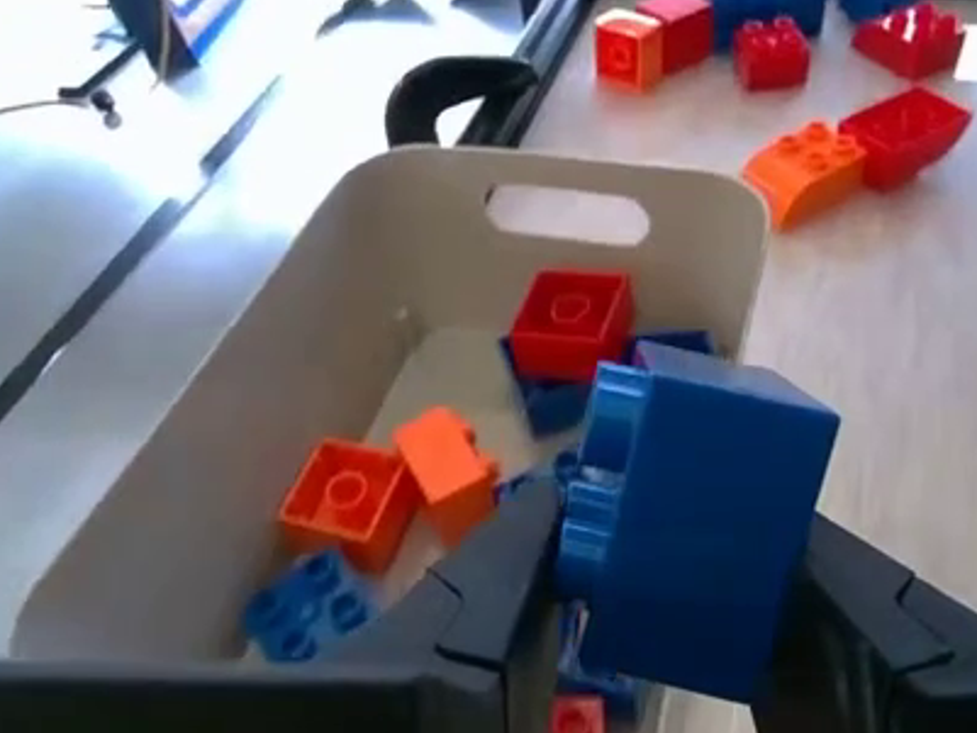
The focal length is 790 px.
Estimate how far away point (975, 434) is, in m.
0.264
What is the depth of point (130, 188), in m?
2.027
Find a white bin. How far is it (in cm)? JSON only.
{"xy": [356, 347], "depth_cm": 27.7}
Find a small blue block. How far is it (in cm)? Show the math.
Location: (308, 607)
Edges: (259, 646), (352, 576)
Apparent size = √((352 - 259)² + (646 - 576)²) = 116 px
True size ≈ 3.1 cm
Distance from the camera = focal length · true size / apparent size = 790 · 3.1 / 116 = 21.1 cm
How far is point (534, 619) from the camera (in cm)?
7.5
